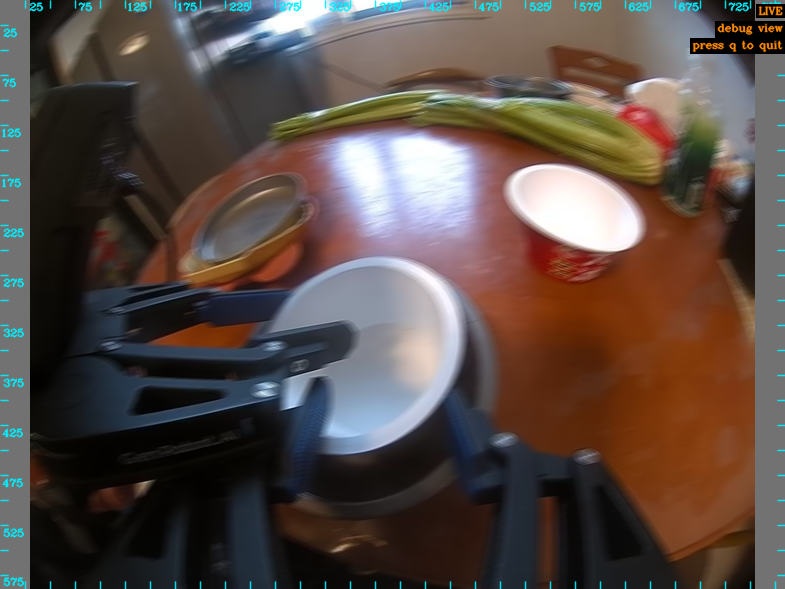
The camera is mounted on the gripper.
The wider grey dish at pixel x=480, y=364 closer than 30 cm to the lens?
Yep.
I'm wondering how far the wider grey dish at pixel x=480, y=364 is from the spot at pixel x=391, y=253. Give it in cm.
14.8 cm.
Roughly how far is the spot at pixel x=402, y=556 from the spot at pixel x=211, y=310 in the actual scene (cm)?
17.1 cm.
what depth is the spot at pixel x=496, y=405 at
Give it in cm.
15.3 cm.
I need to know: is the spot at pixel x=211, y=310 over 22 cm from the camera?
Nope.
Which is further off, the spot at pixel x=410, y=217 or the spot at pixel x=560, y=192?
The spot at pixel x=410, y=217.
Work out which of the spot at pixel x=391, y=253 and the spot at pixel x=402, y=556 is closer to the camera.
The spot at pixel x=402, y=556.
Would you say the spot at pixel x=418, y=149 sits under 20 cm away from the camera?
Nope.
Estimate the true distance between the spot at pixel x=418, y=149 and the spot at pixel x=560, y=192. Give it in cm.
23.4 cm.
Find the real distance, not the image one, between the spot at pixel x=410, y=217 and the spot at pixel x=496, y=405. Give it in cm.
19.2 cm.
